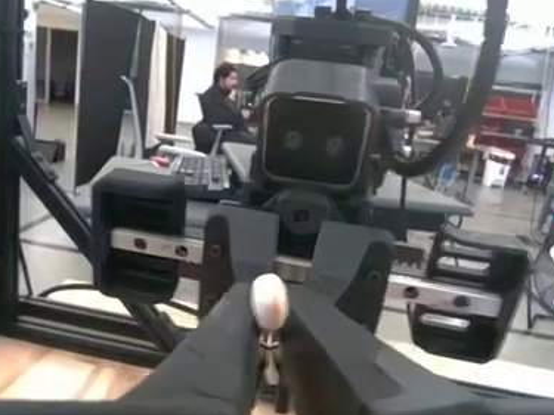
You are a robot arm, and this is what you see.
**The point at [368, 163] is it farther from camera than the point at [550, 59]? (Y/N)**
N

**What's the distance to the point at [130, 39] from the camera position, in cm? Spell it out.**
three hundred thirty-two centimetres

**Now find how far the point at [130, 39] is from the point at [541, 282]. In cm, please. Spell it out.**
three hundred thirteen centimetres

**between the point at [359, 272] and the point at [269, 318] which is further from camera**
the point at [359, 272]

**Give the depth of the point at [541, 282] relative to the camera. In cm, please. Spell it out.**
three hundred eleven centimetres

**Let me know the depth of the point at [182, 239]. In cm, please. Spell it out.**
twenty-one centimetres

